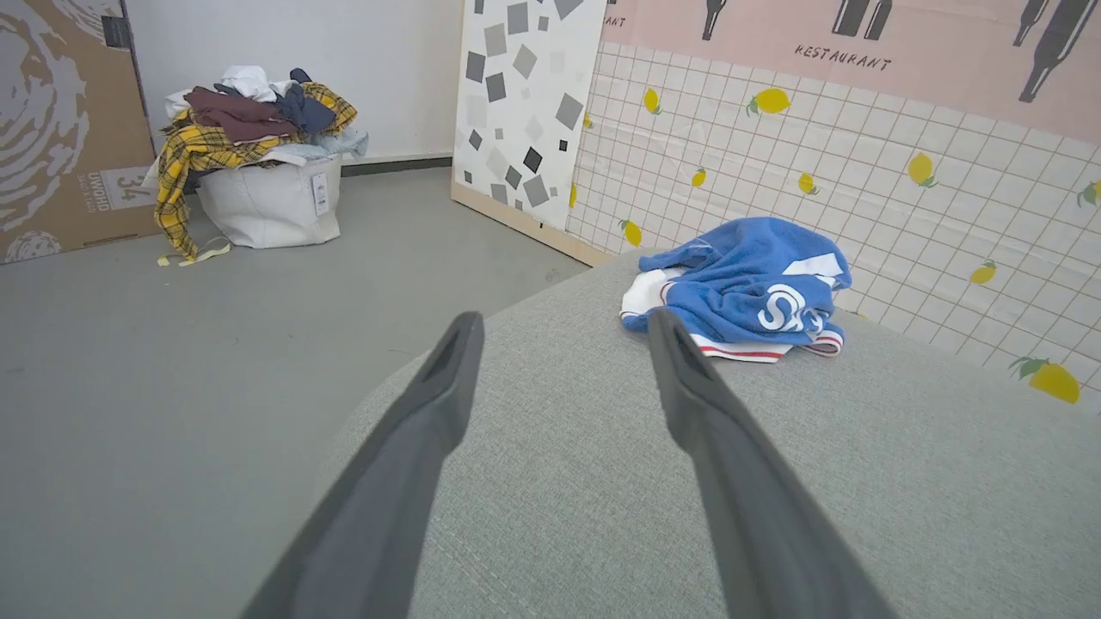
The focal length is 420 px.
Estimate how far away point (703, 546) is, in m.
0.225
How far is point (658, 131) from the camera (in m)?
1.062
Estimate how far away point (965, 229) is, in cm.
76.0
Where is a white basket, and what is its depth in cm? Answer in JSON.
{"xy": [271, 202], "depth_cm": 108.1}
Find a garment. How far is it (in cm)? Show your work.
Position in the image: (748, 288)
Endpoints: (638, 273), (834, 299)
Apparent size = √((834 − 638)² + (299 − 273)²) = 198 px
Actual size ≈ 18.1 cm
Depth = focal length × actual size / apparent size = 420 × 18.1 / 198 = 38.4 cm
